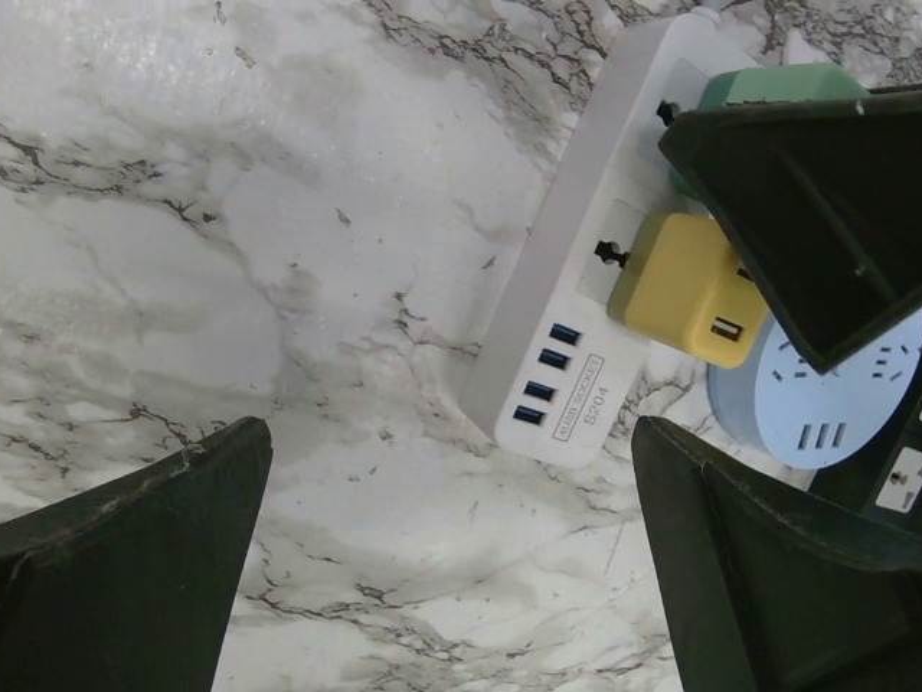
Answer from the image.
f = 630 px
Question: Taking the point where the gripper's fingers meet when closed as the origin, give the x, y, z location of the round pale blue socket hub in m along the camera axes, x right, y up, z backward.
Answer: (0.155, -0.009, -0.134)

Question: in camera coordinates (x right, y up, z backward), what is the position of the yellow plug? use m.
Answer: (0.060, 0.015, -0.182)

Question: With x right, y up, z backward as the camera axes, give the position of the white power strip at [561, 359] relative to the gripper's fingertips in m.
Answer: (0.034, 0.017, -0.073)

